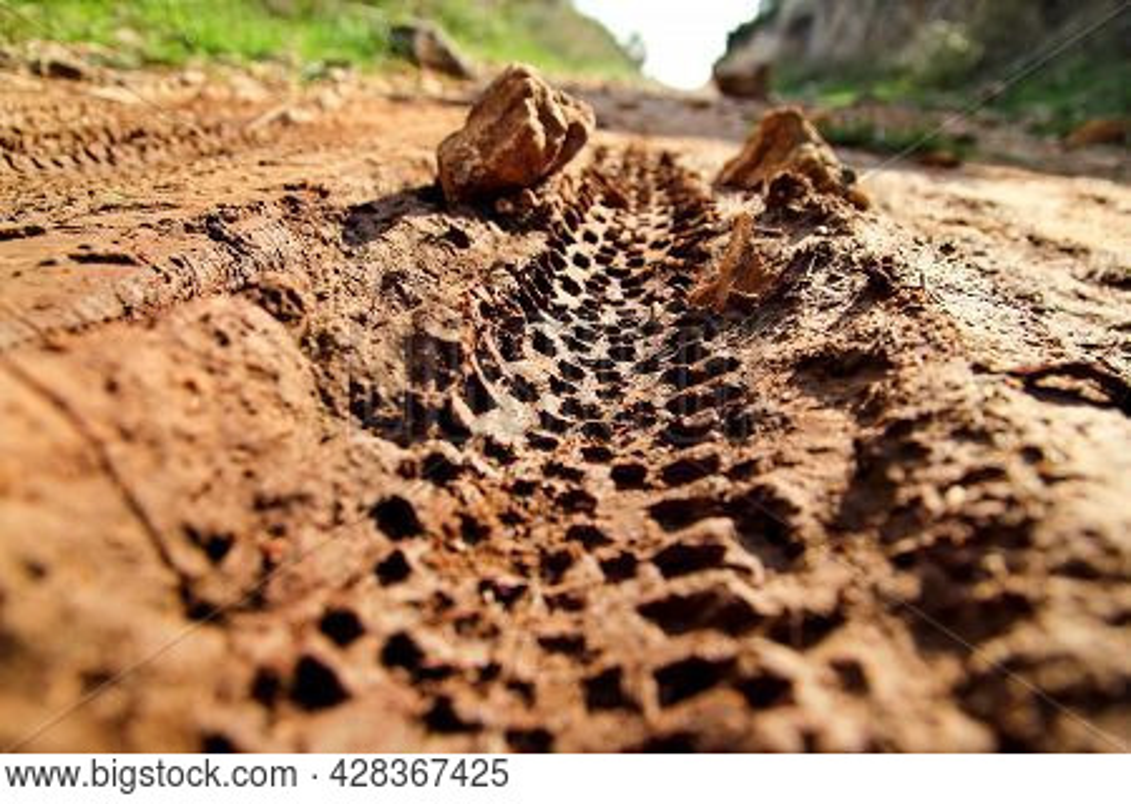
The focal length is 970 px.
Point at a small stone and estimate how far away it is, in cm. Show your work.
Location: (513, 136)
Endpoints: (441, 184), (574, 99)
Span in the image = sqrt((574 - 441)^2 + (184 - 99)^2) = 158 px
Real span: about 6.0 cm
Depth = focal length * real span / span in the image = 970 * 6.0 / 158 = 36.8 cm
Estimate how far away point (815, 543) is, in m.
0.245
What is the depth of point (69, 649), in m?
0.209
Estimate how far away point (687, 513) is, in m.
0.261
